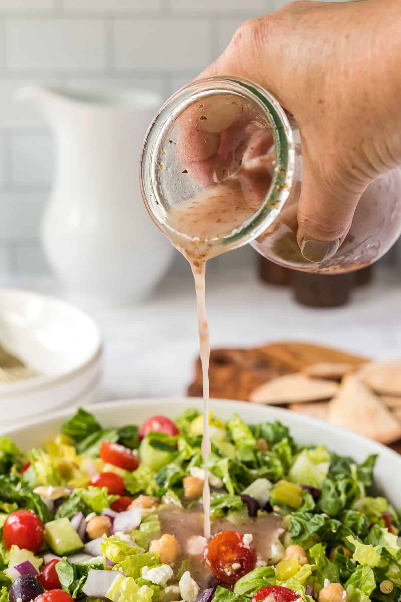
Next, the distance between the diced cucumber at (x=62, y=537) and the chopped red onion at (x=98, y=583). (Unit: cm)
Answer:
4.8
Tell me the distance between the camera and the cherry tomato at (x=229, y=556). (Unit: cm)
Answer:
57.2
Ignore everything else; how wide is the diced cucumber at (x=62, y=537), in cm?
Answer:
1.6
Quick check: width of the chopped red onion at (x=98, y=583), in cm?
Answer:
1.6
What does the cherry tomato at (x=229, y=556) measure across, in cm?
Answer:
2.6
